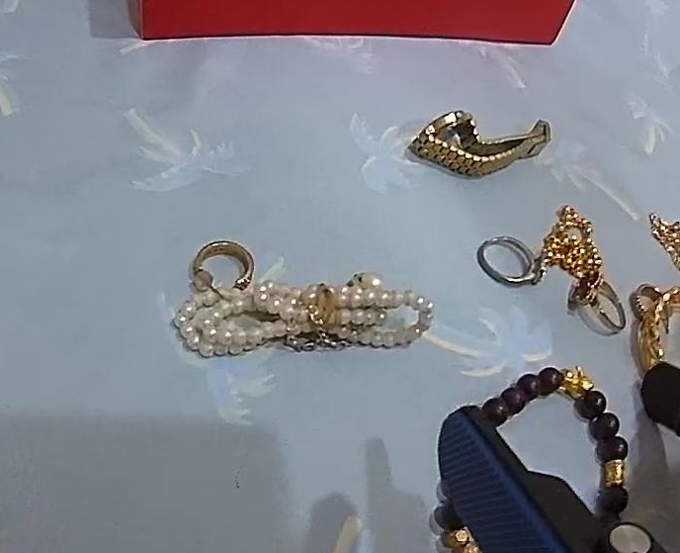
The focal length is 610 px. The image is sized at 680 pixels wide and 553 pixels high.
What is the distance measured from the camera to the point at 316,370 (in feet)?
0.544

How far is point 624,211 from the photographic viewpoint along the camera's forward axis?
0.813 feet

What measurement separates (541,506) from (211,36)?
0.246 meters

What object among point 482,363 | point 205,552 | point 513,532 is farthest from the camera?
point 482,363

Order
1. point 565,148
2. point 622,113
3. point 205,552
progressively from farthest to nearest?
1. point 622,113
2. point 565,148
3. point 205,552

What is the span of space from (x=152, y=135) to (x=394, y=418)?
0.132 m

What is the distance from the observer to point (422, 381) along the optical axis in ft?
0.563

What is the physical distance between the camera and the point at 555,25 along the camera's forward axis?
32.0 centimetres

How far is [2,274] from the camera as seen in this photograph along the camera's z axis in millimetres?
158

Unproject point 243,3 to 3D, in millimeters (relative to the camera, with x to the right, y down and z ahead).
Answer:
(-39, -122, 252)

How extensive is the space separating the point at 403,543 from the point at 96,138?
168 millimetres

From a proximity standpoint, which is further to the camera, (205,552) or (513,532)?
(205,552)

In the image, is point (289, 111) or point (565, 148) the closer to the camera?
point (289, 111)

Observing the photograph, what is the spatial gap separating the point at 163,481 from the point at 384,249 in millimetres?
103

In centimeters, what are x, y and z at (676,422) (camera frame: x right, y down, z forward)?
(10.8, 4.6, 16.7)

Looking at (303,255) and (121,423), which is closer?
(121,423)

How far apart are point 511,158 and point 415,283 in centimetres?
8.3

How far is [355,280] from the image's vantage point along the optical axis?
0.185 m

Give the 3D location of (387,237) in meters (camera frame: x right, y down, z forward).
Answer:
(0.016, -0.013, 0.204)

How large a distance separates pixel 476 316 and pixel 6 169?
16.5 cm

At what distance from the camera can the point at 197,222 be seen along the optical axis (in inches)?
7.43

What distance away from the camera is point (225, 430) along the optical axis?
0.148 m

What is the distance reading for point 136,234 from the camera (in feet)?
0.589
